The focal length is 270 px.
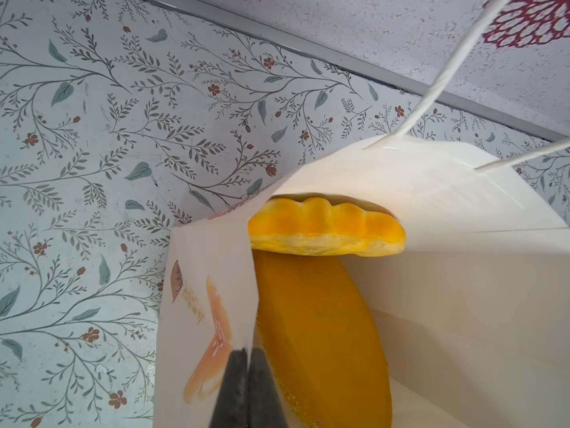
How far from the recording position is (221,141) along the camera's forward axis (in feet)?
1.15

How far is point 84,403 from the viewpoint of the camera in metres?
0.27

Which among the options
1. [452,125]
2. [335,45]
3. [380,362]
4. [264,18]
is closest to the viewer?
[380,362]

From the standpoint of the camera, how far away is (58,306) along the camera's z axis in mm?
264

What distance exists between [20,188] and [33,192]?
0.01m

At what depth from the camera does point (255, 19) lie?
0.39 meters

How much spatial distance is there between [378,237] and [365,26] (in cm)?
37.1

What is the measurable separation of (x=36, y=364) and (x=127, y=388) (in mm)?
98

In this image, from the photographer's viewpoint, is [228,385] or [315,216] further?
[315,216]

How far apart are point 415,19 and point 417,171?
37.8cm

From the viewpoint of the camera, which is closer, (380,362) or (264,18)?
(380,362)

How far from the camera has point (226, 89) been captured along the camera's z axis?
14.05 inches

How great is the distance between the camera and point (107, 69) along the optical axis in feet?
0.97

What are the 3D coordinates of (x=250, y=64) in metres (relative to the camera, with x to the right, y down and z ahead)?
(-0.052, -0.199, 0.374)

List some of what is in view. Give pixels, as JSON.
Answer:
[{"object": "paper bag", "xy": [466, 265]}]

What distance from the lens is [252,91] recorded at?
1.223ft

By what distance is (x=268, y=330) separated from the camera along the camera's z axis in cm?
19.5

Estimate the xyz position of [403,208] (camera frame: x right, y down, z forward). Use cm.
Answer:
(7.4, -0.4, 18.4)
